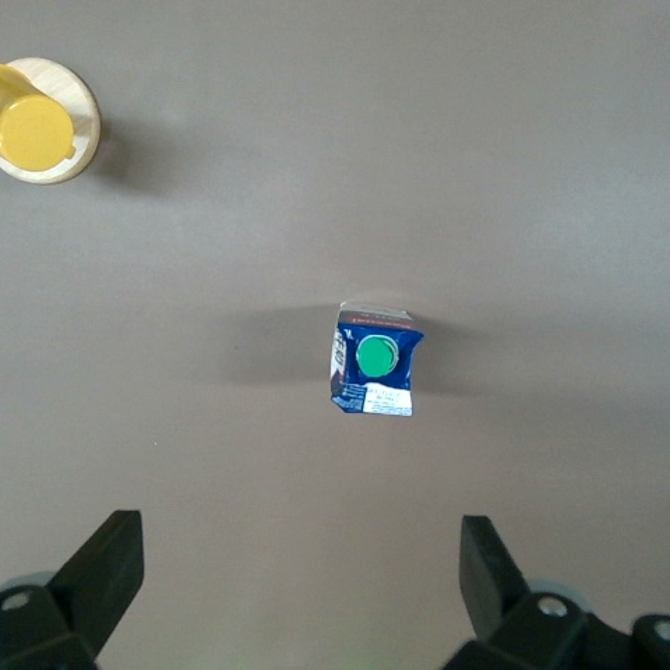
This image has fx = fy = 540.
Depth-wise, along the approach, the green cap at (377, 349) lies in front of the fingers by 26.4 cm.
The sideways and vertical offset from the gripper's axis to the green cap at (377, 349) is 4.2 cm to the right and 3.3 cm up.
